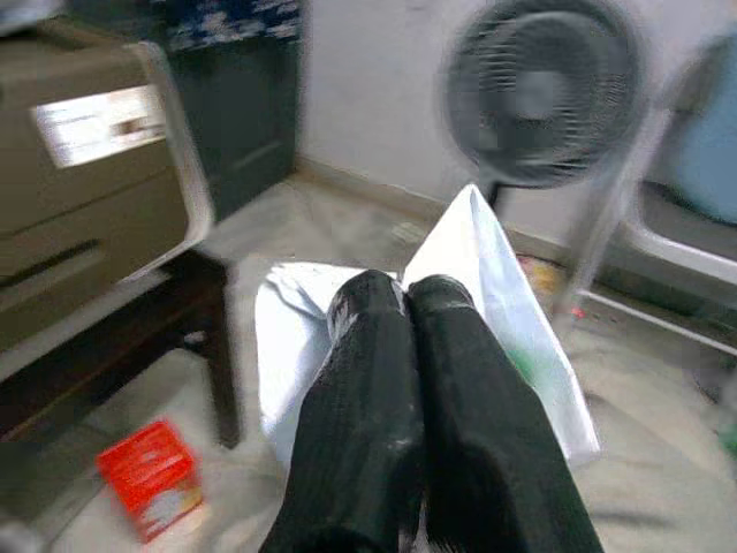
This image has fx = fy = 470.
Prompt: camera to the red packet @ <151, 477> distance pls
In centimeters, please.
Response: Depth: 71.1 centimeters.

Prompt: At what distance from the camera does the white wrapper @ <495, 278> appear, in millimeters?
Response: The white wrapper @ <495, 278> sits about 122 millimeters away.

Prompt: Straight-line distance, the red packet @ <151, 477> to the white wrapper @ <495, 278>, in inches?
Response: Straight line: 29.8 inches.

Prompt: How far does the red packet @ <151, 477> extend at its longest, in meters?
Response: 0.163 meters, roughly.

